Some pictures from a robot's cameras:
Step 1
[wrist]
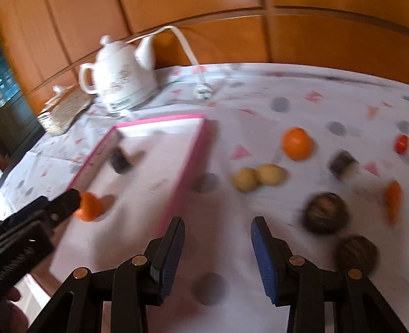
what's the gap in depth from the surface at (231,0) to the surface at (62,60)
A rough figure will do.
31 centimetres
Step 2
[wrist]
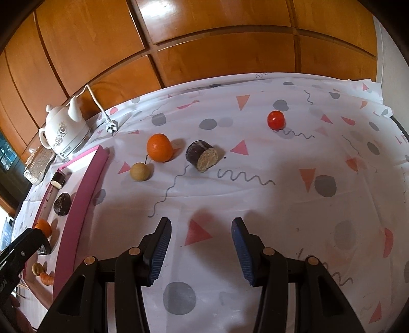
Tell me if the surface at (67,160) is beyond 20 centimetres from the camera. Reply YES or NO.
YES
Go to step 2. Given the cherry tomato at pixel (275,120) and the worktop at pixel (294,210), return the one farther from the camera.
the cherry tomato
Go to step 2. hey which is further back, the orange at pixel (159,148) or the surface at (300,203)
the orange at pixel (159,148)
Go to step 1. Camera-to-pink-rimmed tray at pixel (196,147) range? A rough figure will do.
26 centimetres
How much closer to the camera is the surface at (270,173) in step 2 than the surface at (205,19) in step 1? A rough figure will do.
22 centimetres
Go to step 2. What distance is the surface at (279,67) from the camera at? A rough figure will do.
31 centimetres
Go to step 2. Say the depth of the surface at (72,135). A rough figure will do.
35 centimetres
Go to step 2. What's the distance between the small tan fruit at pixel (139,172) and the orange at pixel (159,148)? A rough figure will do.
4 centimetres
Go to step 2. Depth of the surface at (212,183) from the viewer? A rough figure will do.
18 centimetres
